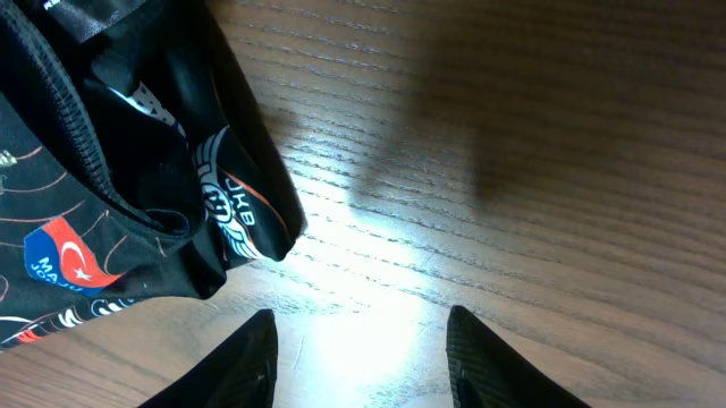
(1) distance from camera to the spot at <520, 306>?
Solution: 12.8 cm.
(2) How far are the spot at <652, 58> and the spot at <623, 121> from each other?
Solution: 1.7 cm.
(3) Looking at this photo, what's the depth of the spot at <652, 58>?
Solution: 9.6 cm.
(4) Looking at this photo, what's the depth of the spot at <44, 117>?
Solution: 9.8 cm.
